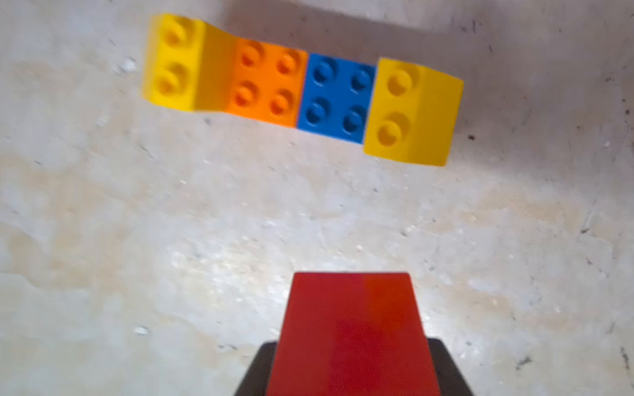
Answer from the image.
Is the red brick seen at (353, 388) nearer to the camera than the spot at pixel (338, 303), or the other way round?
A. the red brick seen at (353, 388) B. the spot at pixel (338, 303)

A

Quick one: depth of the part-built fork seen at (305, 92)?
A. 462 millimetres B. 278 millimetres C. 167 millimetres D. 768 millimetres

C

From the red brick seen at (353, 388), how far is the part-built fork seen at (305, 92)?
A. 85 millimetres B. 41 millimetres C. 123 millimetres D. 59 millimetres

C

